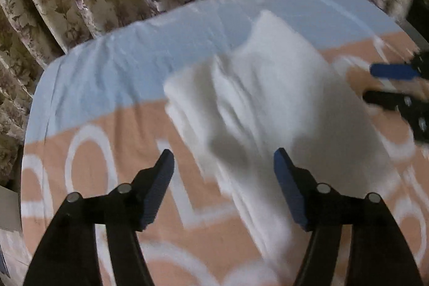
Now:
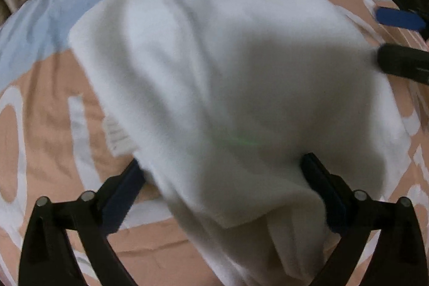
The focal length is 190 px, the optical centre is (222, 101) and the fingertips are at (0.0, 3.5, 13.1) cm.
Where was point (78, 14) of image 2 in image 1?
[148, 71]
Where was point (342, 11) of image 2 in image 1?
[348, 63]
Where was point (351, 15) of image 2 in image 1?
[358, 61]
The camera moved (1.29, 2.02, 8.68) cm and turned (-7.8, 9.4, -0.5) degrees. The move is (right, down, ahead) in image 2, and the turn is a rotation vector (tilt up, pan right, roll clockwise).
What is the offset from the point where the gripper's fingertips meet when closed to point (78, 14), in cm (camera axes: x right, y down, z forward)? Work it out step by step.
Match in image 1: (148, 71)
Lens distortion: too large to triangulate
Depth by eye ≈ 16.5 cm
Right of the camera ≈ -17.9 cm
Down from the camera ≈ -10.7 cm
From the fingertips = (right, down, depth) - fingertips = (-17.9, -10.7, 16.5) - (0.0, 3.5, 13.1) = (-17.9, -14.2, 3.4) cm
Between the fingers? no
